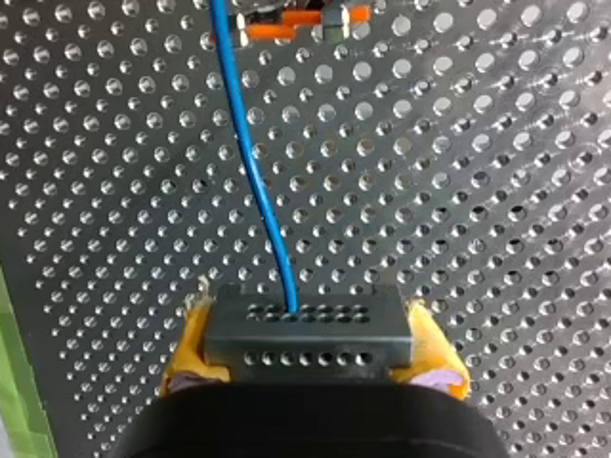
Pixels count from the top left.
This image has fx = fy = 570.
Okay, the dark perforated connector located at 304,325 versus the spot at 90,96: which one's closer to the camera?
The dark perforated connector located at 304,325.
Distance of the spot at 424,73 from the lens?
Around 29.3 centimetres.
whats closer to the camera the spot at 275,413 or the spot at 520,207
The spot at 275,413.
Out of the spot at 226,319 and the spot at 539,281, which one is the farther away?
The spot at 539,281.
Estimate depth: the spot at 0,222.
Around 38.3 centimetres.
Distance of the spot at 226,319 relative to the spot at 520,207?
Around 24.3 centimetres.
